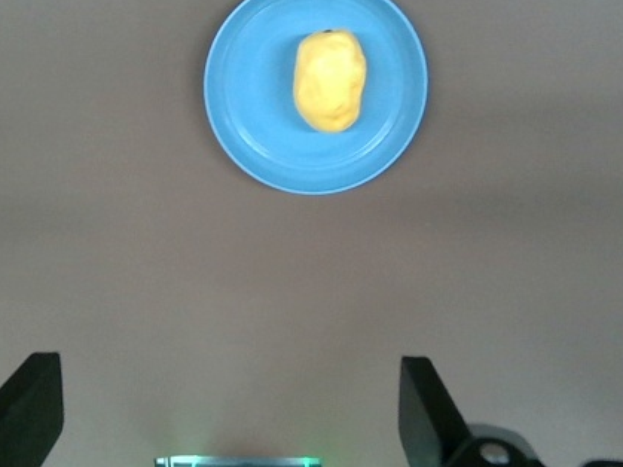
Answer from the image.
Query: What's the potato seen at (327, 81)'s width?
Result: ~6 cm
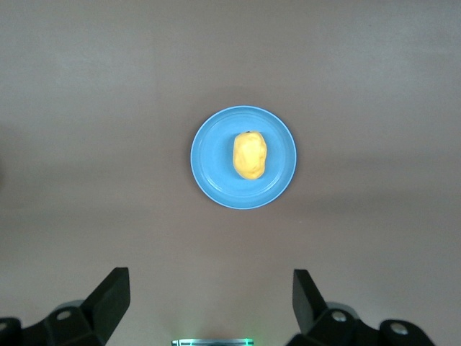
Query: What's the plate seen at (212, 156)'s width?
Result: ~20 cm
